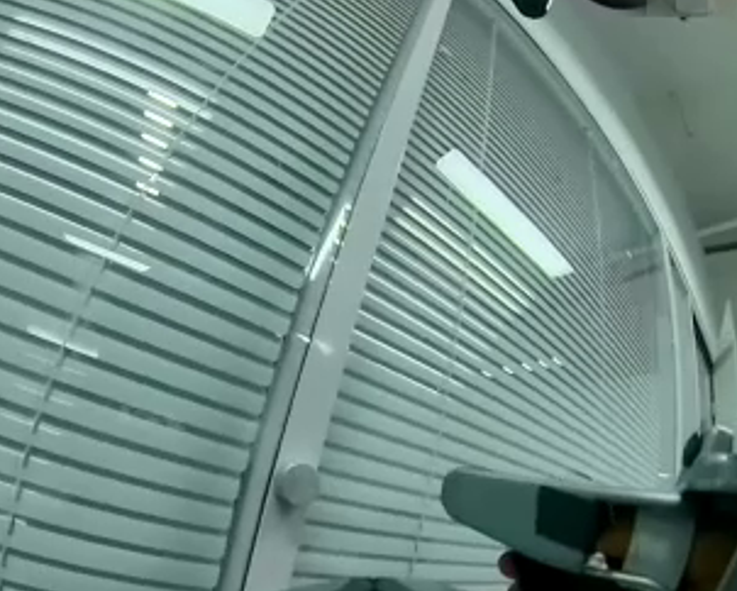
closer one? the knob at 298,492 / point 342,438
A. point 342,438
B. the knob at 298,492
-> B
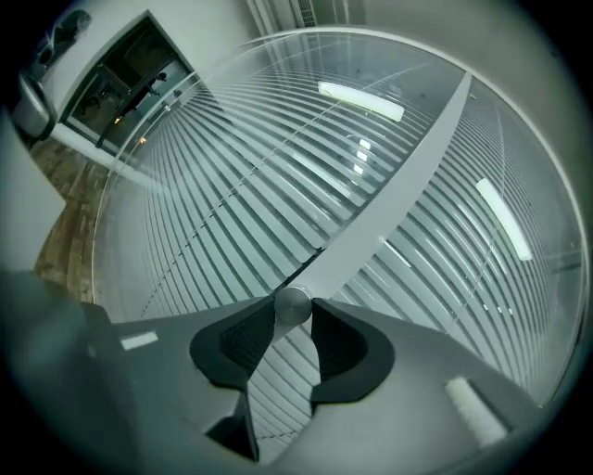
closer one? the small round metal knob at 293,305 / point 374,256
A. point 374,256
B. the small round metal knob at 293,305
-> B
